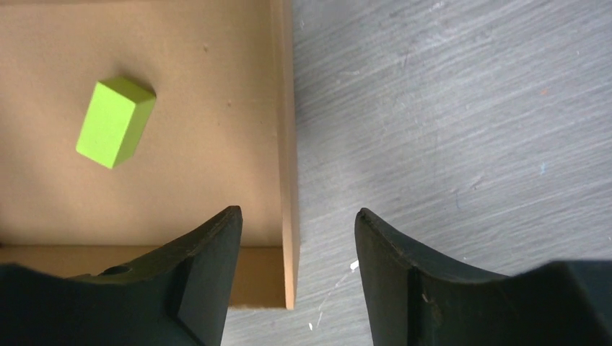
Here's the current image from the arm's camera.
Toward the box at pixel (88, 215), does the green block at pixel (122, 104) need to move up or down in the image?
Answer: down
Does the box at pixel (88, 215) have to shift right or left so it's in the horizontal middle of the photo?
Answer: right
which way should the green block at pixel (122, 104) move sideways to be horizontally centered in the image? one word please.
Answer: right
